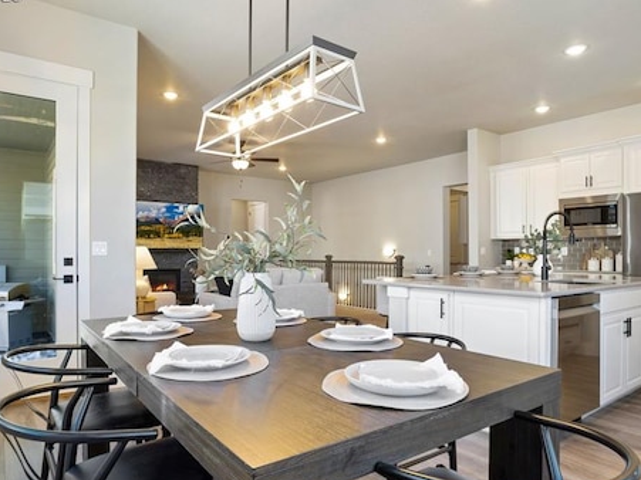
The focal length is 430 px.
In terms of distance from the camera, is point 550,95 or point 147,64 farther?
point 550,95

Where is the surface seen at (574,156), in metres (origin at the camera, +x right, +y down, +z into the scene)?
(3.27, -1.06, 5.77)

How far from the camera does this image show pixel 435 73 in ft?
15.0

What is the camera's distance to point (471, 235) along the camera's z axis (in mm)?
6705

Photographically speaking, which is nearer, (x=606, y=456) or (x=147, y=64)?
(x=606, y=456)

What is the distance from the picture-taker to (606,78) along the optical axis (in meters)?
4.75

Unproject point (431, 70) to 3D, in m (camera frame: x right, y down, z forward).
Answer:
(1.11, -1.71, 4.49)

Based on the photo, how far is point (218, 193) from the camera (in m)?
9.85

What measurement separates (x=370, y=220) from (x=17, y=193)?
7.51 metres

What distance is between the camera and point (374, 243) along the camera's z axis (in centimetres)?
969

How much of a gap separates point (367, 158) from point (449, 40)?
469 cm

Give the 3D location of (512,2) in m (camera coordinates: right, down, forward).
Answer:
(1.40, -1.74, 3.30)

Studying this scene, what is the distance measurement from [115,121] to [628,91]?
5.47m

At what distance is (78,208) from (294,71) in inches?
85.8

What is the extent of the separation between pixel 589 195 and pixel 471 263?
1736 millimetres

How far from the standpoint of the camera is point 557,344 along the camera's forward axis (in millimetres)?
2622

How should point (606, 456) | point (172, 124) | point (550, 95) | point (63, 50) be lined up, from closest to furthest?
point (606, 456) < point (63, 50) < point (550, 95) < point (172, 124)

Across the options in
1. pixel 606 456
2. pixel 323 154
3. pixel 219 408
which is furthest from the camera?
pixel 323 154

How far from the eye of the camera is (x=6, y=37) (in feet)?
10.0

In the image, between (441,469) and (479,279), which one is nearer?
(441,469)

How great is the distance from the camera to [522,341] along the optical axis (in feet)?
8.92

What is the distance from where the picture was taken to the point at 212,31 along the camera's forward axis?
3.67 meters

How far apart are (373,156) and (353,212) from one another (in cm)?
209
